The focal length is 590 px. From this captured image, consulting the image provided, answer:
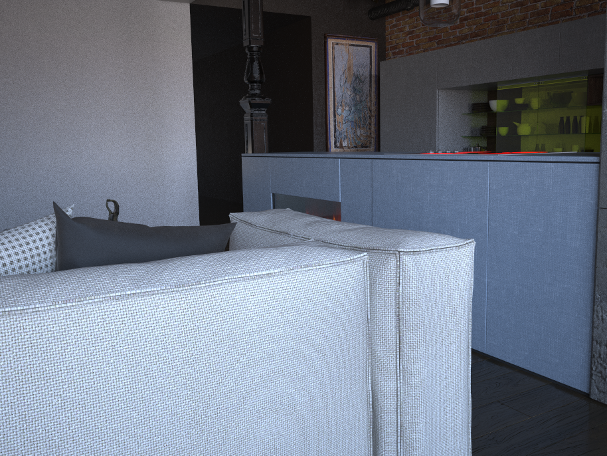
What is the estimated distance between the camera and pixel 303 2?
695cm

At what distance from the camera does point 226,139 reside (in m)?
9.62

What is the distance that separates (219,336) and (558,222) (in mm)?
1443

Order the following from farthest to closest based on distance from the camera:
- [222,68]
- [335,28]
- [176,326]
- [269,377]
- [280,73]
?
[222,68] → [280,73] → [335,28] → [269,377] → [176,326]

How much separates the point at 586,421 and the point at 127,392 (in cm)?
151

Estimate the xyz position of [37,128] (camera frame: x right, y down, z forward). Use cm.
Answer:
(-256, -96, 570)

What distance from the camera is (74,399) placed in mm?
1040

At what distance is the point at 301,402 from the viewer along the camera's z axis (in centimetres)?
127

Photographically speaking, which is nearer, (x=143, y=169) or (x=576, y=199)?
(x=576, y=199)

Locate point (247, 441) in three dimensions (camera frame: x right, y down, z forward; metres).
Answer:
(-0.11, 0.43, 1.20)

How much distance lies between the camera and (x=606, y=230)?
6.35ft

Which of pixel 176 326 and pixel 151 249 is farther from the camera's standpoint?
pixel 151 249

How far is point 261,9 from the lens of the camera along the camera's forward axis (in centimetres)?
463

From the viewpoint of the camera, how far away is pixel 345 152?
3966 millimetres

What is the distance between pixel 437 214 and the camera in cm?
265

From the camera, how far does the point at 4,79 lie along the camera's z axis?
5.51 m

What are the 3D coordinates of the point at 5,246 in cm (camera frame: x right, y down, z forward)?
(-65, 4, 131)

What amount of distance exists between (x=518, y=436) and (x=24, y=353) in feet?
4.75

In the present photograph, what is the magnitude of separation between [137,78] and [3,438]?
560cm

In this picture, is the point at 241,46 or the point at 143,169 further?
the point at 241,46

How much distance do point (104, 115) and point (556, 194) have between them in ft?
16.3

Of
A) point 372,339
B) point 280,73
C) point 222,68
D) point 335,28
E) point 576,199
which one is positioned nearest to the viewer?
point 372,339

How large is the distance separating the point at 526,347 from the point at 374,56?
5820 millimetres
